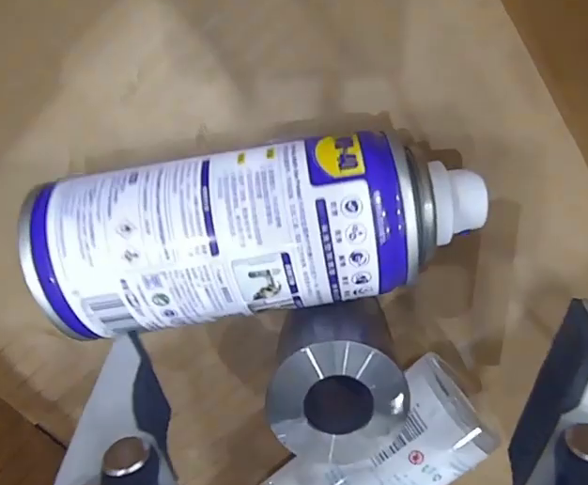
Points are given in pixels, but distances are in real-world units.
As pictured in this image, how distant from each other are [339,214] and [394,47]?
0.060 m

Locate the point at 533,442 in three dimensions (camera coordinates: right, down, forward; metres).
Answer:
(0.048, 0.042, 0.084)

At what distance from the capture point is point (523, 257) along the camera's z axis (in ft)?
0.491

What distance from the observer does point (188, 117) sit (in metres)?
0.151

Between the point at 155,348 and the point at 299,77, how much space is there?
106 millimetres

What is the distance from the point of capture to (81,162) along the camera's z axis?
158mm

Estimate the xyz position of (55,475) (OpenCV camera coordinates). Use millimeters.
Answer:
(-94, 93, 187)

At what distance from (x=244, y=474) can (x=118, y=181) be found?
0.409 feet

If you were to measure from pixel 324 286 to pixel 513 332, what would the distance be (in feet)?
0.278

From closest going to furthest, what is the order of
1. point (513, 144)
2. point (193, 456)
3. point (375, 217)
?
1. point (375, 217)
2. point (513, 144)
3. point (193, 456)

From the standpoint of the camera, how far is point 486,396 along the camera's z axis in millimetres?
165

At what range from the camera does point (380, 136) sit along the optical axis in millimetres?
123

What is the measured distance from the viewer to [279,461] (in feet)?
0.591

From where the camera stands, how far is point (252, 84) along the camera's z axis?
14.6 cm

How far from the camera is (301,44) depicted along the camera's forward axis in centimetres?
14.1

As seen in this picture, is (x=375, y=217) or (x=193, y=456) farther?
(x=193, y=456)

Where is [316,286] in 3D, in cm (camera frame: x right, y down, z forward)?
(0.5, 1.3, 11.9)

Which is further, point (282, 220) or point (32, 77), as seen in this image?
point (32, 77)

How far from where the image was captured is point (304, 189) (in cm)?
11.6

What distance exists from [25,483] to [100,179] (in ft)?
0.411

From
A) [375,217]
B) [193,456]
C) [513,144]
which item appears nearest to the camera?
[375,217]

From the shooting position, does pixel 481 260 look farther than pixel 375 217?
Yes

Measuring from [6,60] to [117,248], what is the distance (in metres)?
0.075
